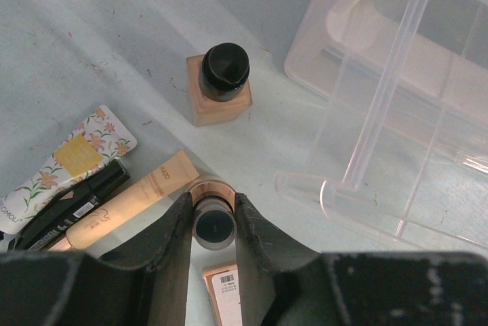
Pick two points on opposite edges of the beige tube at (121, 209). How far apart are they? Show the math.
True span ≈ 1.7 cm
Opposite edges: (114, 198), (128, 219)
Span in the image = √((128 − 114)² + (219 − 198)²) = 25 px
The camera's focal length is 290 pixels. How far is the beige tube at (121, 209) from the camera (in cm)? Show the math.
Depth = focal length × true span / span in the image = 290 × 1.7 / 25 = 19.7 cm
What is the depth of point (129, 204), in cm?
20.0
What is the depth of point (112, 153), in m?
0.206
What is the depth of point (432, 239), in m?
0.239
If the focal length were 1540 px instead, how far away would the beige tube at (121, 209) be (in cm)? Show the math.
Depth = focal length × true span / span in the image = 1540 × 1.7 / 25 = 104.7 cm
